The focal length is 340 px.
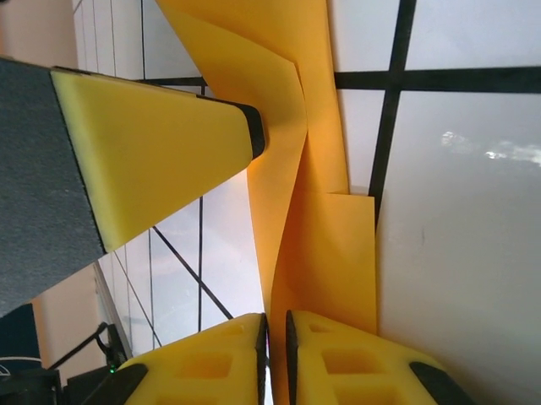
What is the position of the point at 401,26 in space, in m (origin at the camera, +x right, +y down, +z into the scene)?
(0.026, -0.036, 0.066)

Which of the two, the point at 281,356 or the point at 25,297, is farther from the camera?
the point at 281,356

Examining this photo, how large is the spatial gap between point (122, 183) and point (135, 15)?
21.2 cm

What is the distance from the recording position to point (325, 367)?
62mm

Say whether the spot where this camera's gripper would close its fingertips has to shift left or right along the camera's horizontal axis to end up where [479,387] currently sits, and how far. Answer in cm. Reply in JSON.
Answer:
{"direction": "right", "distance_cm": 3.7}

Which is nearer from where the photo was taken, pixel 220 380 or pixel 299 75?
pixel 220 380

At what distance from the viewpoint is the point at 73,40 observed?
1.810 feet

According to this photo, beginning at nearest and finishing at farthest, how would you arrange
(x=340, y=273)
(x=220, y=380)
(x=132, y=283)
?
1. (x=220, y=380)
2. (x=340, y=273)
3. (x=132, y=283)

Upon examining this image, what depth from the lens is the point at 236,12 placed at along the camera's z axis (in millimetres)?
99

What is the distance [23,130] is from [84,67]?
1.640 feet

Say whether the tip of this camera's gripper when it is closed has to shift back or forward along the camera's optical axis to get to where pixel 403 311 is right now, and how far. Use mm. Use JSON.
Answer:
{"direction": "back", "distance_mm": 19}

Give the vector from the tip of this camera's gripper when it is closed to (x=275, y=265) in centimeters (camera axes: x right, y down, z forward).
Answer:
(0.0, -1.6, 0.9)

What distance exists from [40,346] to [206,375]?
0.78 meters

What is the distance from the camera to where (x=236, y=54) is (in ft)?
0.34

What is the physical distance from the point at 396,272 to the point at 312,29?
0.06m

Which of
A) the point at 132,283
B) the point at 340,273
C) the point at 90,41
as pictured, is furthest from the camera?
the point at 90,41

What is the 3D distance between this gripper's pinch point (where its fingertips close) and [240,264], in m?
0.05

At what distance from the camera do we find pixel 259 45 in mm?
95

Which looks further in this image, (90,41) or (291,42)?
(90,41)

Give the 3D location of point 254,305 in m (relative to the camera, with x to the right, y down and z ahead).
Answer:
(-0.006, 0.039, 0.131)

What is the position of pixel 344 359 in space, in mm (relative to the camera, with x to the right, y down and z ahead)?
(16, 32, 70)

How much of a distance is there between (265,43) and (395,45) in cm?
3.9

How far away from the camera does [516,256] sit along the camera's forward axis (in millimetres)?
54

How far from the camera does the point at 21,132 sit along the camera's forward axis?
6.1 centimetres

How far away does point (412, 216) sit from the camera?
69 mm

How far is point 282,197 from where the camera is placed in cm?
9.7
